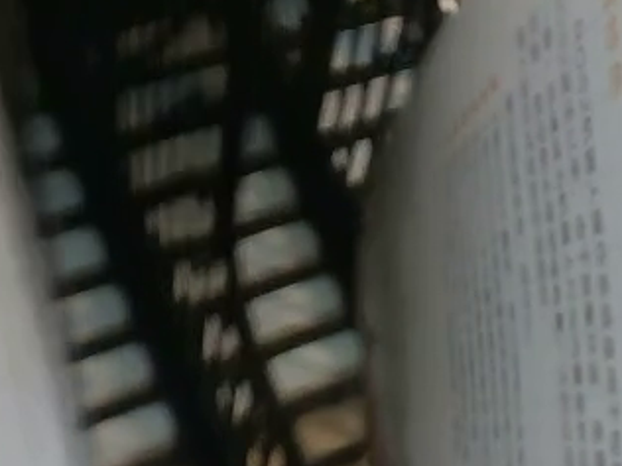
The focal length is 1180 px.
Query: What distance is the spot at (128, 455) from the camera at?
Result: 0.397 m
Query: Could you estimate how far the spot at (89, 203) is from the camera?
Result: 0.433 m
Query: How much is the distance from the spot at (128, 455) to the spot at (420, 0)?
Result: 0.212 m
Query: How far is the spot at (89, 203) located from the spot at (36, 63)?
Result: 0.057 m
Query: Find the distance between the spot at (36, 63) and the camera.
Result: 0.448 m
Query: how about the spot at (420, 0), is it farther than 0.36 m from the camera
Result: yes
Query: Could you estimate how far the spot at (414, 36) is from the camera?
Result: 0.489 m
